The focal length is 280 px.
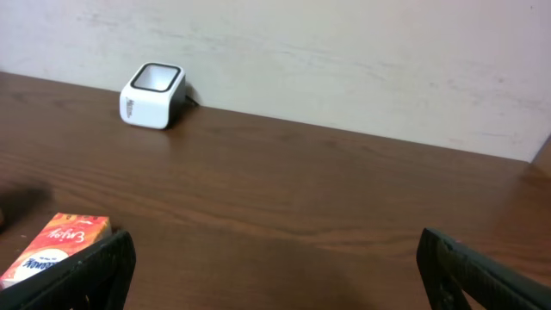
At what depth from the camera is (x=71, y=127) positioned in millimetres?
454

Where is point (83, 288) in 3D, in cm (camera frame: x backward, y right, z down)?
(-6.8, -4.6, 3.3)

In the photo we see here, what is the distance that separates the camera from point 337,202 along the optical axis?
0.39 m

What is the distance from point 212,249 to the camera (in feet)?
0.96

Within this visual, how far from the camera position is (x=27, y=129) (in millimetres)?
429

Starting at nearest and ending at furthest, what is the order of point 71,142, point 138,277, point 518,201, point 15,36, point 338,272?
point 138,277 → point 338,272 → point 71,142 → point 518,201 → point 15,36

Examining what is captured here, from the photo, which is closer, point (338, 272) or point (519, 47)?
point (338, 272)

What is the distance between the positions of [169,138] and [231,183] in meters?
0.15

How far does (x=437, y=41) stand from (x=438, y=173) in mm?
242

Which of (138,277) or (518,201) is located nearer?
(138,277)

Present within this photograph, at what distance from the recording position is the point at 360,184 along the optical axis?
43.3cm

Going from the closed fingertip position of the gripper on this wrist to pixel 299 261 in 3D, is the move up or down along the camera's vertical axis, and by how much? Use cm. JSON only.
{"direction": "down", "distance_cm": 7.8}

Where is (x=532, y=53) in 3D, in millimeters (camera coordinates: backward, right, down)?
(-512, 480, -185)

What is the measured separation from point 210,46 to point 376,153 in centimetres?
37.9

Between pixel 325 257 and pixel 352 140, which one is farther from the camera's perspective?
pixel 352 140

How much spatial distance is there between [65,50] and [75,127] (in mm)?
232

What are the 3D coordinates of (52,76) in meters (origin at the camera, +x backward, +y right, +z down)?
(-0.600, -0.479, -0.169)

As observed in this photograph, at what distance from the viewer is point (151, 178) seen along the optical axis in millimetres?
373

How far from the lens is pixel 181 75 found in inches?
19.73

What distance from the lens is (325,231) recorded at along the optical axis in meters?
0.34

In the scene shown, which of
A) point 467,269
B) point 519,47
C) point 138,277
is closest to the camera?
point 467,269

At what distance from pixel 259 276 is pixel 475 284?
0.23 m

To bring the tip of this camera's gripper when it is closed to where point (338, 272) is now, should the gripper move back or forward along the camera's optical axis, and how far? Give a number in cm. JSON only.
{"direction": "forward", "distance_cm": 19.3}

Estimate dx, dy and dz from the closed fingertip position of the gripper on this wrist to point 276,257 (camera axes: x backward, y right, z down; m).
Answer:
(-0.199, 0.004, 0.074)

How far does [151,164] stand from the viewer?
397 mm

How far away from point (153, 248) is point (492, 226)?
0.45 metres

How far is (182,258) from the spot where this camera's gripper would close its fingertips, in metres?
0.21
